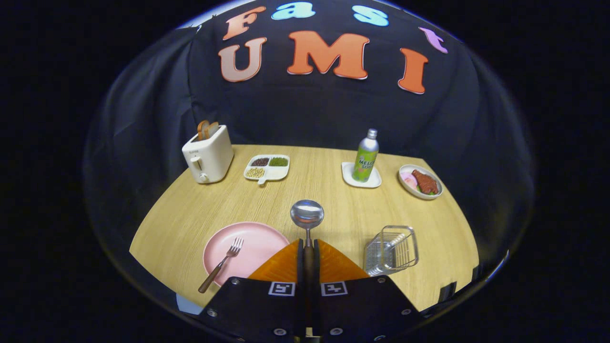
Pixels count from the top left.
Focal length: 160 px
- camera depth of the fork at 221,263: 24 centimetres
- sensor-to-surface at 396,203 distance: 42 centimetres
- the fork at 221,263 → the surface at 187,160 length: 38 centimetres
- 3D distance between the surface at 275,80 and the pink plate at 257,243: 73 centimetres
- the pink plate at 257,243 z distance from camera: 31 centimetres
